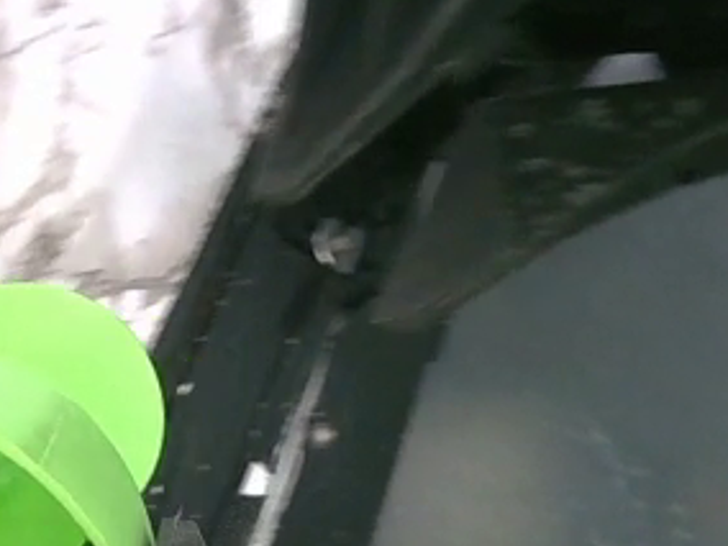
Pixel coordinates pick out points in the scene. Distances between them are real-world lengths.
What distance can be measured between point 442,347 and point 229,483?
0.15 m

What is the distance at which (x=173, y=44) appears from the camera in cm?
49.9

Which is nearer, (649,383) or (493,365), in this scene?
(493,365)

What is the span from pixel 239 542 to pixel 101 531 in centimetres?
34.4

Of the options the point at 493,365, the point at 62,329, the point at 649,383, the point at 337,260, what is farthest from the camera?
the point at 649,383

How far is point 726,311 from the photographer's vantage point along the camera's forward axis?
27.95 inches

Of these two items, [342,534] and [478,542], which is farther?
[478,542]

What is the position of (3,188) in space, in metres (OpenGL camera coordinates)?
(-0.154, 0.037, -0.422)

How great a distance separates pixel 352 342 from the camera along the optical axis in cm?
51.2

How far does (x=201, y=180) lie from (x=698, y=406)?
36.2cm

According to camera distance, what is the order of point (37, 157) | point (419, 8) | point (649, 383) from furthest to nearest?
point (649, 383) → point (37, 157) → point (419, 8)

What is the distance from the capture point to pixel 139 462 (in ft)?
0.87

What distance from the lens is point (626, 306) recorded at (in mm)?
649

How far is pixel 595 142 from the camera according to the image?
26.4 cm

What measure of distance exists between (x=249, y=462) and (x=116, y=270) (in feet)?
0.35

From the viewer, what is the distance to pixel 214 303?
472mm

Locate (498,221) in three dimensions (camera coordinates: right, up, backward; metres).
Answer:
(0.033, 0.012, -0.269)

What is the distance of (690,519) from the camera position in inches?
25.03

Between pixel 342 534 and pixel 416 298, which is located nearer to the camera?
pixel 416 298

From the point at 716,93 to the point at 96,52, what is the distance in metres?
0.30

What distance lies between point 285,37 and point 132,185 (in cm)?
13.3

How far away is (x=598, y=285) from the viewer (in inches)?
25.16

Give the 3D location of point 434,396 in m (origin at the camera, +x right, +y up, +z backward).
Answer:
(0.036, -0.065, -0.536)
